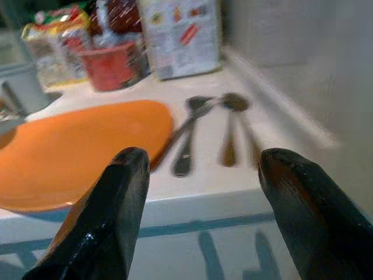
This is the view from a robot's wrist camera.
Depth to the point at (169, 133), please.
(a) 28.0 centimeters (b) 13.9 centimeters
(a) 28.0 centimeters
Is it the case that the point at (243, 181) is closer to the camera than the fork near (188, 136)?
(a) No (b) Yes
(b) Yes
What is the direct line distance between the point at (263, 13) and the fork near (188, 136)?
(a) 18.5 centimeters (b) 10.8 centimeters (c) 31.7 centimeters
(a) 18.5 centimeters
Need to know if the point at (180, 15) is further from the camera than the point at (263, 13).
(a) Yes (b) No
(a) Yes
